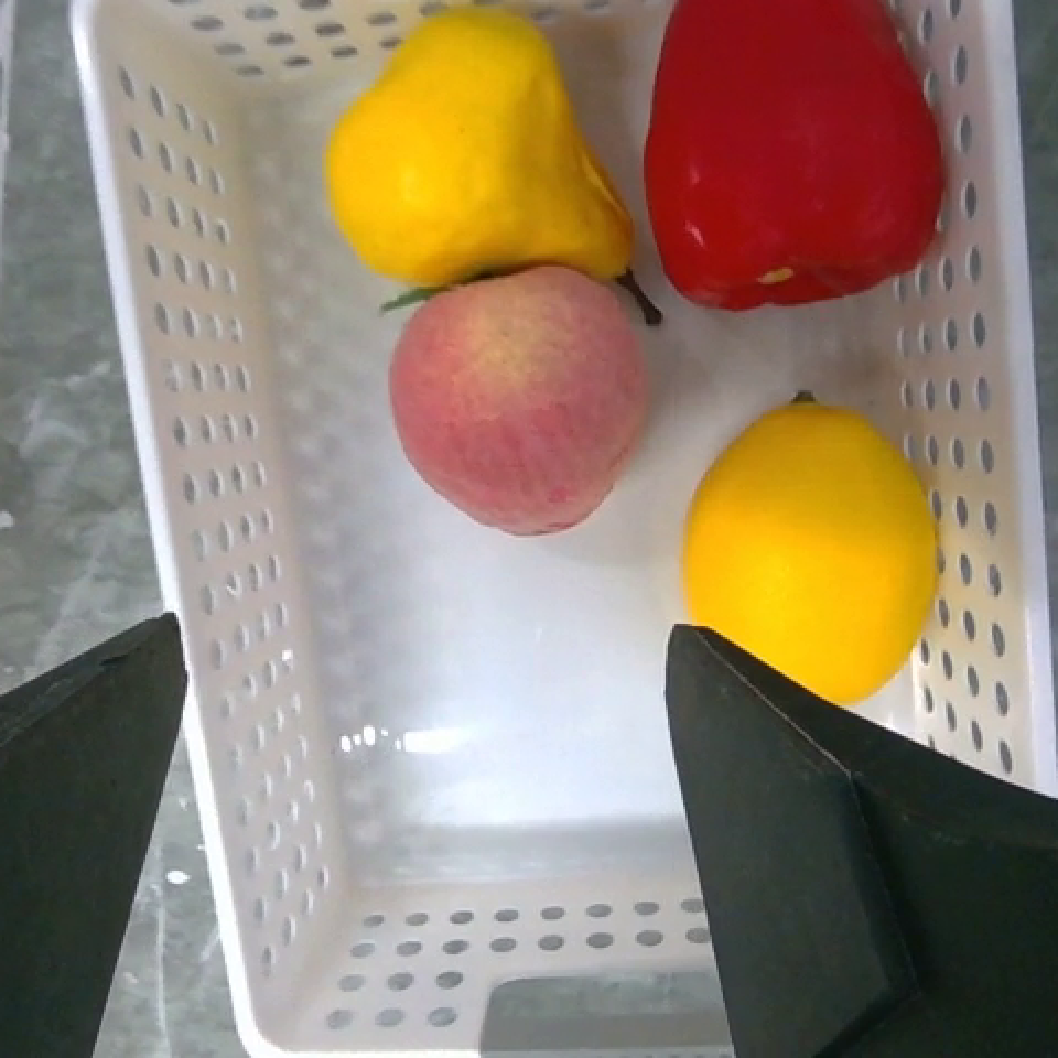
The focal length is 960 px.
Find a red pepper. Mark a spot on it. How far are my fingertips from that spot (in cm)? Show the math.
Where the fingertips would meet: at (425, 645), depth ≈ 14.9 cm
Red pepper: at (792, 133), depth ≈ 22.2 cm
Ahead = object depth - fingertip depth = 22.2 - 14.9 = 7.3 cm
Right of the fingertips ≈ 8.3 cm
Down from the fingertips ≈ -11.0 cm
Distance = √(ahead² + right² + down²) = √(7.3² + 8.3² + (-11.0)²) = 15.6 cm
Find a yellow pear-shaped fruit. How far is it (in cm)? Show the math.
Pixel: (474, 192)
Edges: (341, 232), (575, 123)
Size in pixels = √((575 - 341)² + (232 - 123)²) = 258 px
Actual size ≈ 6.8 cm
Distance from the camera = focal length × actual size / size in pixels = 960 × 6.8 / 258 = 25.3 cm
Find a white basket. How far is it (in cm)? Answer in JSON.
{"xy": [448, 849], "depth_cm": 32.9}
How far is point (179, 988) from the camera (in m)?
0.353
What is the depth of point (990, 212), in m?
0.210
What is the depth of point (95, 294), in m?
0.322
